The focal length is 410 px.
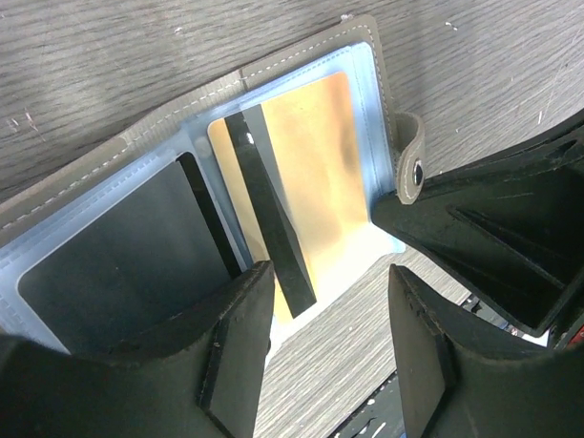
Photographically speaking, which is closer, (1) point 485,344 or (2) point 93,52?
(1) point 485,344

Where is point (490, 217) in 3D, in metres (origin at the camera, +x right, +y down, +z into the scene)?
(0.073, -0.001, 0.143)

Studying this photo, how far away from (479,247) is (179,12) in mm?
126

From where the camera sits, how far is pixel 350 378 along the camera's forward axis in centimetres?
21.7

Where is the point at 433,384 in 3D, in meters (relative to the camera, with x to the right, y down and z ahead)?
(0.027, 0.032, 0.077)

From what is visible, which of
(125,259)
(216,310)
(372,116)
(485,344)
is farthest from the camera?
(372,116)

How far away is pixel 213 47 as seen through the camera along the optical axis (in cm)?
12.4

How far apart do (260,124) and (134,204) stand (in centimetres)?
4.5

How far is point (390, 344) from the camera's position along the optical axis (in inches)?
9.08

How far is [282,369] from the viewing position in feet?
0.599

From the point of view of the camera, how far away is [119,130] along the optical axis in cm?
11.7

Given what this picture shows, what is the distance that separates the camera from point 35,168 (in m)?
0.108

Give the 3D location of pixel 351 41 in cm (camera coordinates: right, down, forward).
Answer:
(2.2, -6.6, 15.1)

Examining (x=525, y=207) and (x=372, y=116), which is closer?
(x=525, y=207)

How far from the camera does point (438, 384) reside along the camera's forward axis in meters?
0.073

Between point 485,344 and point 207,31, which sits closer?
point 485,344

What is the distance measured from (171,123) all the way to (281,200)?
0.147 ft

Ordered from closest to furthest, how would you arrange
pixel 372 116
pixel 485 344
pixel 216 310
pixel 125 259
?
pixel 485 344 → pixel 216 310 → pixel 125 259 → pixel 372 116

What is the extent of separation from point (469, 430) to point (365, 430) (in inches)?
8.13

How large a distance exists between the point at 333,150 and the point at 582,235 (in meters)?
0.089

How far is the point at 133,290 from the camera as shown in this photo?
0.123 meters

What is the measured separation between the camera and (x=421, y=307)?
9.6 centimetres

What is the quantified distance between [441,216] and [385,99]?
0.176 feet
